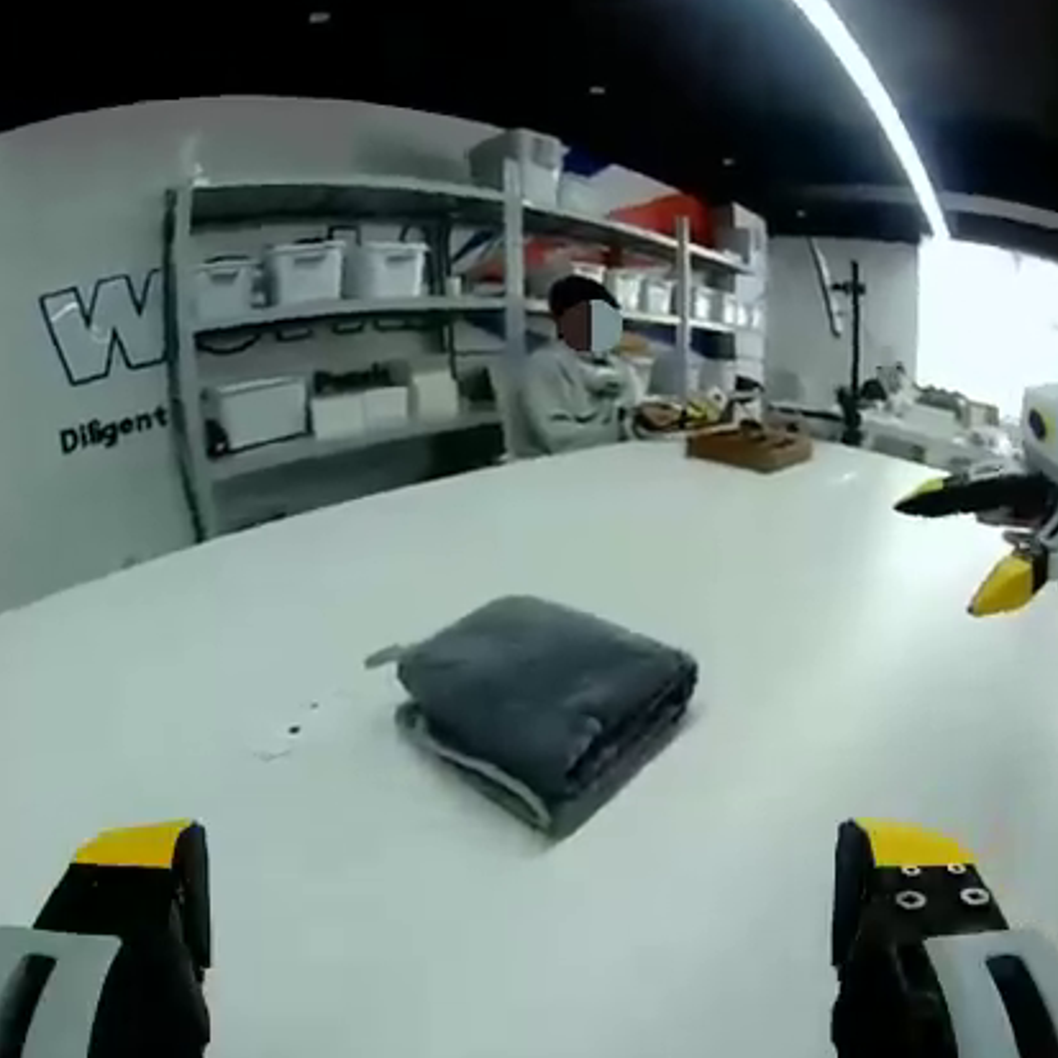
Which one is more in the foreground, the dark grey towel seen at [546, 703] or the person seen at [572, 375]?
dark grey towel
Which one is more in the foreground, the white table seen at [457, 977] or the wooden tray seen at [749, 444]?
white table
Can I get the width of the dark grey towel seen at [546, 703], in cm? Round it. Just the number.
18
